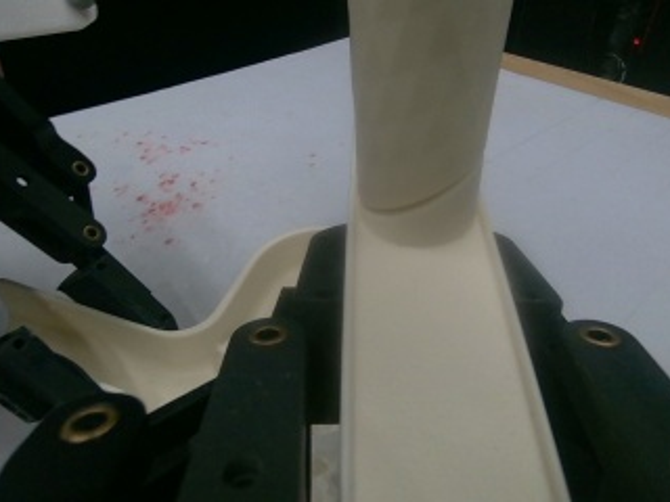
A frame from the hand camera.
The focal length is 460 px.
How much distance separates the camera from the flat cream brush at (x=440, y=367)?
The camera is separated from the flat cream brush at (x=440, y=367) by 71 mm.
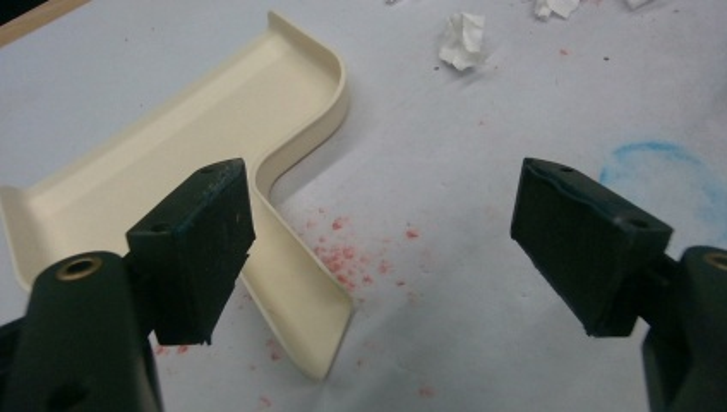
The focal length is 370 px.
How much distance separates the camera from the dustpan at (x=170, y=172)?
The camera is separated from the dustpan at (x=170, y=172) by 194 mm.
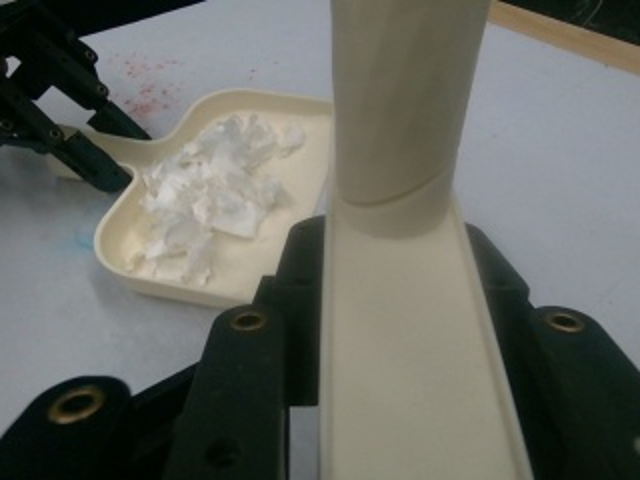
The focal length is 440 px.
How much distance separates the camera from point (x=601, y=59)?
The camera is separated from point (x=601, y=59) by 355 mm.
